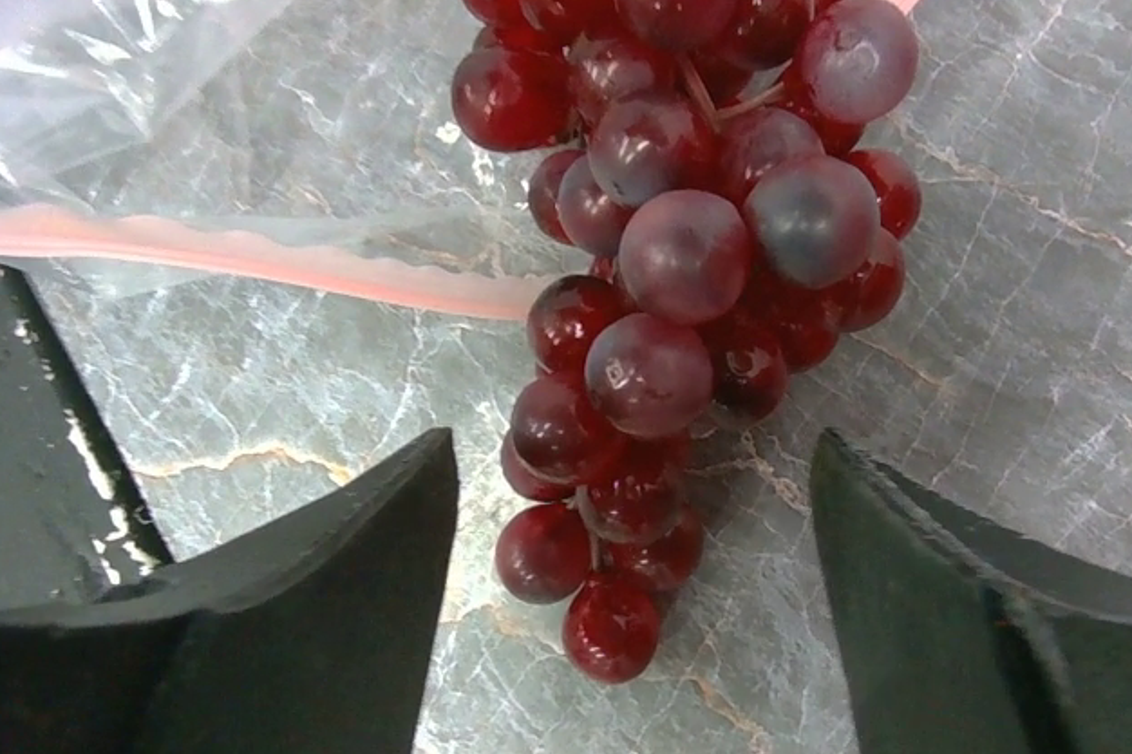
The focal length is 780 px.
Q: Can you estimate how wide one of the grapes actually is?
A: 19mm.
